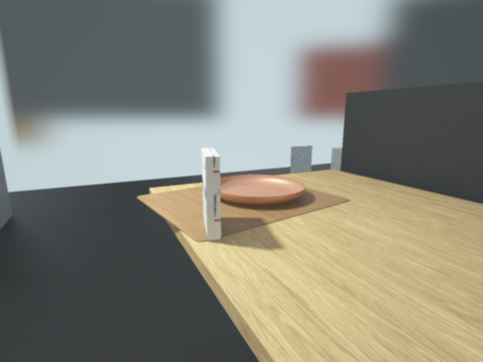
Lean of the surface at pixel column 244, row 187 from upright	88 deg
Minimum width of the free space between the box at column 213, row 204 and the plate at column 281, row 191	0.068 m
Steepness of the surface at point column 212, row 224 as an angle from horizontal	90 deg
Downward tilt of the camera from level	13 deg
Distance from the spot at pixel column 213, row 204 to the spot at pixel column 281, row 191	0.344 m
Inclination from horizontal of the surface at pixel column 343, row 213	0 deg
